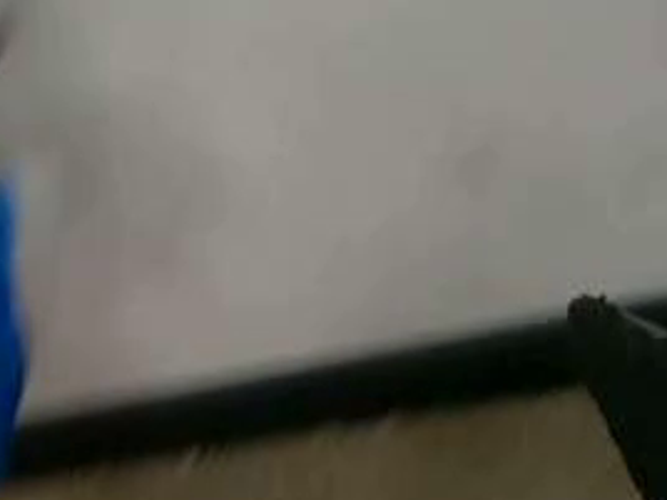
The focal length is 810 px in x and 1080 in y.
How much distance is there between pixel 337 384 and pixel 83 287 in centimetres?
18.5

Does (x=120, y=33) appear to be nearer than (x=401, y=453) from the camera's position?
Yes

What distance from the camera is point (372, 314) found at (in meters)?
0.561

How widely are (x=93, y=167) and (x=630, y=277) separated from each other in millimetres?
348

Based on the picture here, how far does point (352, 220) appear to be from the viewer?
1.718ft

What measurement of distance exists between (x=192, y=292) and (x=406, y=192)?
0.475 ft

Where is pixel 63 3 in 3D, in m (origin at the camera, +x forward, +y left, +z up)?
(0.429, 0.148, 0.103)

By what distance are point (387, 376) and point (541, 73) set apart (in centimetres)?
18.4

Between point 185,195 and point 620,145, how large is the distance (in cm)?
25.6

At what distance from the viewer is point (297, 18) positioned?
0.455 m

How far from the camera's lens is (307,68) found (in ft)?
1.542

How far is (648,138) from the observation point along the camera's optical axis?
524mm

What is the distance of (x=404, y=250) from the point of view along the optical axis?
1.772 ft

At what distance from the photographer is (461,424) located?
1.899 feet

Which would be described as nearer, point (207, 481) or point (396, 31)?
point (396, 31)

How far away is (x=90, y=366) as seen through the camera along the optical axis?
0.559 metres

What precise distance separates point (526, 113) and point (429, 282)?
0.334 ft

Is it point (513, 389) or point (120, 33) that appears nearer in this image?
point (120, 33)

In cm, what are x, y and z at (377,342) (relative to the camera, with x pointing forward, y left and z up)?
(57.3, -2.7, -4.8)

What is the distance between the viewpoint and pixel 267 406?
22.90 inches

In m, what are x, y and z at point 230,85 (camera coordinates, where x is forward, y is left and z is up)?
(0.467, 0.061, 0.071)
